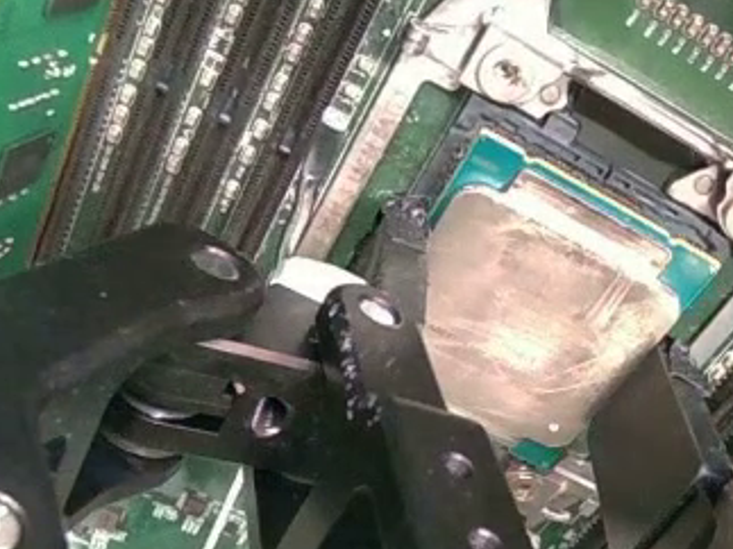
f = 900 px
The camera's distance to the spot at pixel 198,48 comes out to 14.4 cm.
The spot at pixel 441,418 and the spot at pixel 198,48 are 7.9 cm apart.
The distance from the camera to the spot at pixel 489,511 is 8.1 cm.
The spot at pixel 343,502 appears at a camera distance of 9.0 cm.
